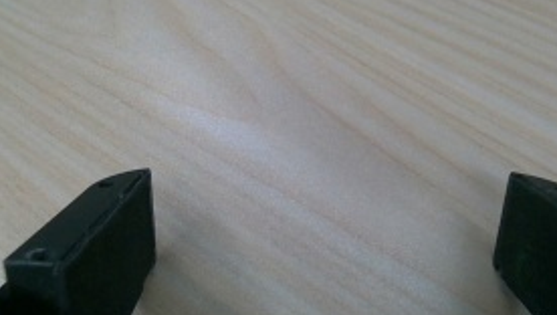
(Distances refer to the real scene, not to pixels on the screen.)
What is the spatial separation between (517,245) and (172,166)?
0.082 meters

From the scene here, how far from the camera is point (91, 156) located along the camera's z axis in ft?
0.385

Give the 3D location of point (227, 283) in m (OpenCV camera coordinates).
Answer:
(-0.012, 0.029, 0.101)

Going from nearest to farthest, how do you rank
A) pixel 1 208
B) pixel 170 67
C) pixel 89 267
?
pixel 89 267 → pixel 1 208 → pixel 170 67

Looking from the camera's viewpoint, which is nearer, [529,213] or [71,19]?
[529,213]

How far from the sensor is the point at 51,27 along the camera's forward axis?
14.1cm

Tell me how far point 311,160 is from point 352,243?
0.024m

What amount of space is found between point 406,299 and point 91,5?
131 millimetres

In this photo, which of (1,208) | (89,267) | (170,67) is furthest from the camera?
(170,67)

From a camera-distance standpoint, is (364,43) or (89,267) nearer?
(89,267)

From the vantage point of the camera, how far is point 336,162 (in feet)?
0.380

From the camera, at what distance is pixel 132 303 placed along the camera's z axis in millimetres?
83

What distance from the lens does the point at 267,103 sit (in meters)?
0.125

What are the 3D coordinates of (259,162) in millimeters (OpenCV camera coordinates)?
(-5, 1, 116)

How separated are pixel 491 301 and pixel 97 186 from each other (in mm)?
87

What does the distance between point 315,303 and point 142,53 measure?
0.294 feet

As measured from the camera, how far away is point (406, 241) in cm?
10.5

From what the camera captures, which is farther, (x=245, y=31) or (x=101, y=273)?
(x=245, y=31)

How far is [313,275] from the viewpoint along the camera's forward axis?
0.332 ft

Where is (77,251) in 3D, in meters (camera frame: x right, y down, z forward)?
(-0.028, 0.013, 0.062)

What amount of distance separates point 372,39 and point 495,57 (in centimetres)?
3.8

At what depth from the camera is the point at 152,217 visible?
86mm

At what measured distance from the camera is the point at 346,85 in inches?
5.04
